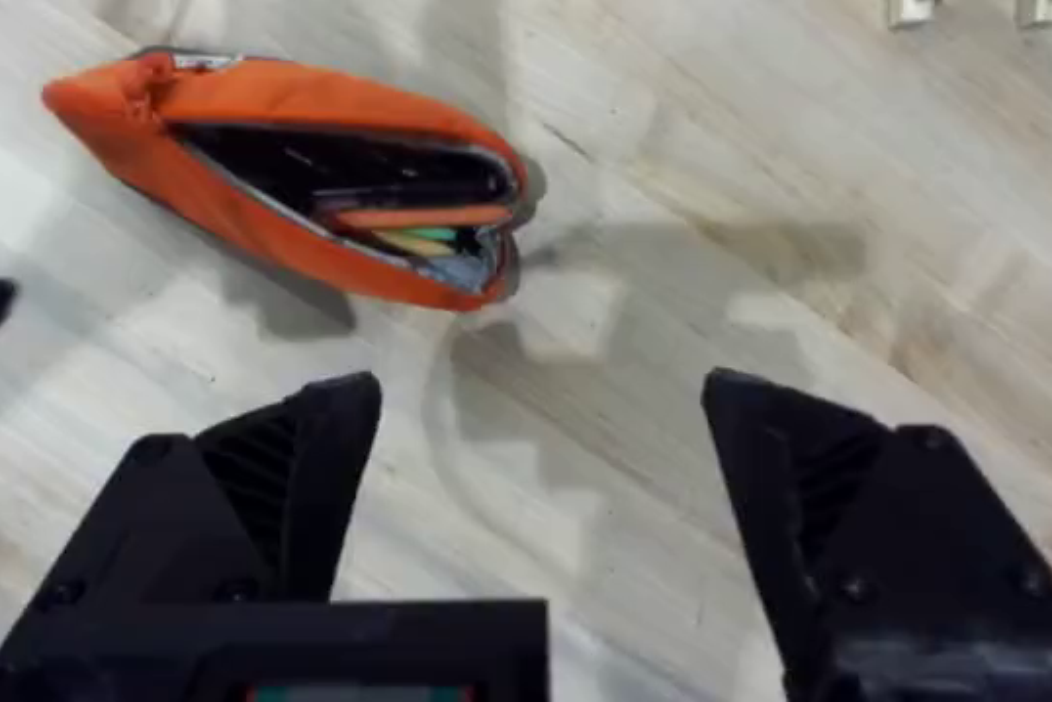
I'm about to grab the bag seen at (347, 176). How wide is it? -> 0.091 m.
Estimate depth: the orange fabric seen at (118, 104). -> 0.300 m.
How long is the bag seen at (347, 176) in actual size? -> 0.220 m.
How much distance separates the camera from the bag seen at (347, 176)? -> 0.346 m.
